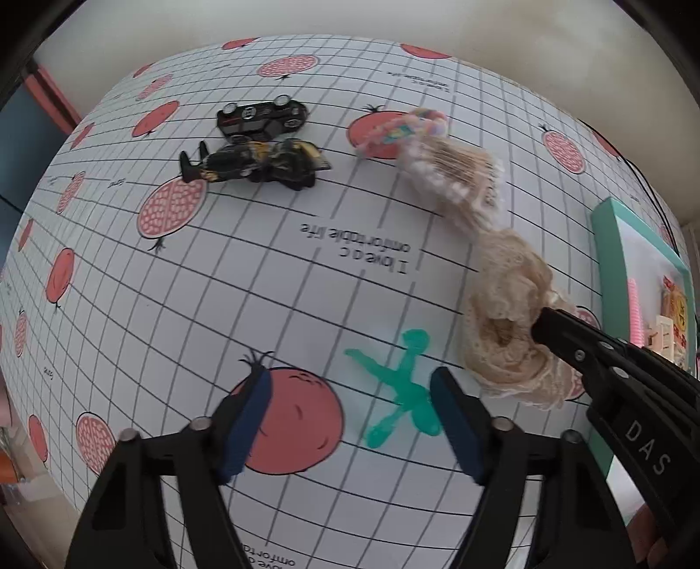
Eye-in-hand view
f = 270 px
Give the depth of the green translucent figure-shaped toy at (x=403, y=390) relative to the camera.
Answer: 13.6 centimetres.
Camera-to-spot at pixel (x=464, y=128) range?
Answer: 18.4 centimetres.
How far is the black-and-yellow toy car at (x=258, y=164) from where the picture was taken?
Answer: 14.4 centimetres.
Find out if the black toy car at (x=263, y=118) is farther than 30 centimetres from the camera
Answer yes or no.
Answer: No.
